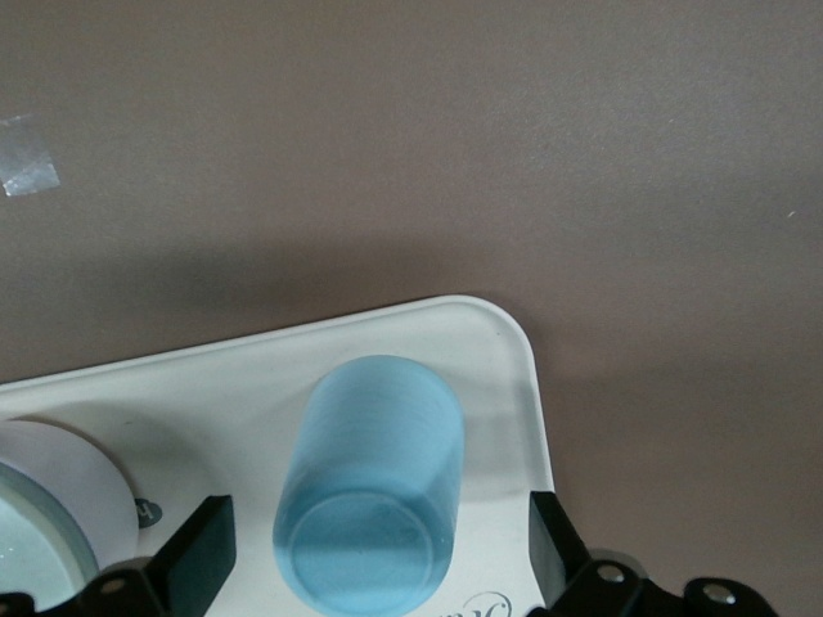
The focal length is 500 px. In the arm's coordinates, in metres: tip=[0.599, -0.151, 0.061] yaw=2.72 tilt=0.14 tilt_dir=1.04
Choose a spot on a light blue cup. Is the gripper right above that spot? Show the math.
Light blue cup: at (367, 513)
Going straight down, the gripper lands at: (384, 502)
Error right in the picture ≈ -0.003 m
Error up in the picture ≈ 0.012 m (as if seen from straight overhead; perspective puts the point's pixel below the landing spot)
Picture right, in the arm's axes = (cos(yaw), sin(yaw)) = (cos(2.72), sin(2.72)) = (-0.912, 0.409)
Picture up, in the arm's axes = (-sin(yaw), cos(yaw)) = (-0.409, -0.912)
Move = error right × picture right + error up × picture up = -0.003 × (-0.912, 0.409) + 0.012 × (-0.409, -0.912) = (-0.002, -0.012) m
Target = tip + move = (0.599, -0.151) + (-0.002, -0.012) = (0.597, -0.163) m
Length of the move = √((-0.002)² + (-0.012)²) = 0.012 m
Lined up (within 0.02 m)? 0.012 < 0.02, so yes
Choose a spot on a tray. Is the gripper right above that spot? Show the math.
Tray: at (196, 423)
Going straight down, the gripper lands at: (384, 502)
Error right in the picture ≈ -0.093 m
Error up in the picture ≈ -0.002 m
Picture right, in the arm's axes = (cos(yaw), sin(yaw)) = (cos(2.72), sin(2.72)) = (-0.912, 0.409)
Picture up, in the arm's axes = (-sin(yaw), cos(yaw)) = (-0.409, -0.912)
Move = error right × picture right + error up × picture up = -0.093 × (-0.912, 0.409) + (-0.002) × (-0.409, -0.912) = (0.086, -0.036) m
Target = tip + move = (0.599, -0.151) + (0.086, -0.036) = (0.685, -0.187) m
Length of the move = √(0.086² + (-0.036)²) = 0.093 m
Lined up (within 0.02 m)? 0.093 ≥ 0.02, so no
